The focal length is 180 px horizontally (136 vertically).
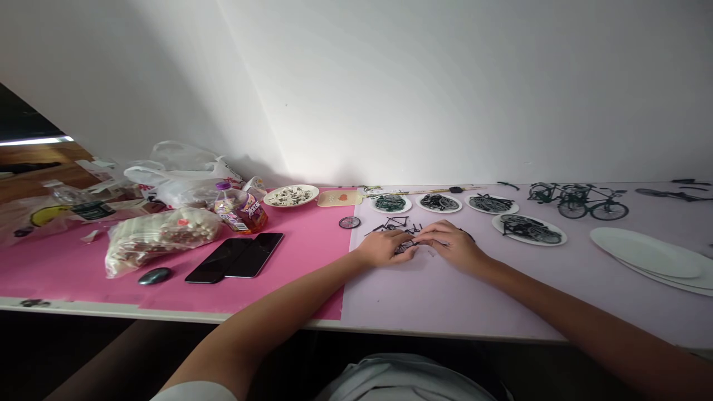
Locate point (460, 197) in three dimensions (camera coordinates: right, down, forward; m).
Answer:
(0.381, -0.018, 0.637)

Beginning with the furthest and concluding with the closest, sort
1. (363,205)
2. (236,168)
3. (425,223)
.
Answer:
1. (236,168)
2. (363,205)
3. (425,223)

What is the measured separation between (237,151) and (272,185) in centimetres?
23.0

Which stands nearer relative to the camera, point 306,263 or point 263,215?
point 306,263

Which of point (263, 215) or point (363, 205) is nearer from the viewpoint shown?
point (263, 215)

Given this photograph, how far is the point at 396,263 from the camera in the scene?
0.356 m

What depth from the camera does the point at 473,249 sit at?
1.059 feet

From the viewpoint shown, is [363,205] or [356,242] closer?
[356,242]

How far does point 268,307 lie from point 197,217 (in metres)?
0.397

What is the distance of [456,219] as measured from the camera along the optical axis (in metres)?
0.528

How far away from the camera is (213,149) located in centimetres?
72.5

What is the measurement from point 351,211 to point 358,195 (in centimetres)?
13.0

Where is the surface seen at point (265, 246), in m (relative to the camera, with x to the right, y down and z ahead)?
(-0.298, 0.201, 0.582)

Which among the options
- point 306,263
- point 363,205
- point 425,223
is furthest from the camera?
point 363,205

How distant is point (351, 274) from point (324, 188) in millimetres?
546

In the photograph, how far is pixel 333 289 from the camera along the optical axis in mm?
320

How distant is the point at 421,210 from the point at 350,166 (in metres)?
0.369

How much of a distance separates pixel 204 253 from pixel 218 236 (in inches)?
2.70

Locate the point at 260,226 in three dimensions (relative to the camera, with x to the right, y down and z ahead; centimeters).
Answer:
(-28.7, 10.3, 53.2)

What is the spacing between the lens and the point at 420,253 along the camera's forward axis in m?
0.418

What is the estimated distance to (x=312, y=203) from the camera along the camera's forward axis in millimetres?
672

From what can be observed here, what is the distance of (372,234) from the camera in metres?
0.387

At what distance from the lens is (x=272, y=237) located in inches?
23.63
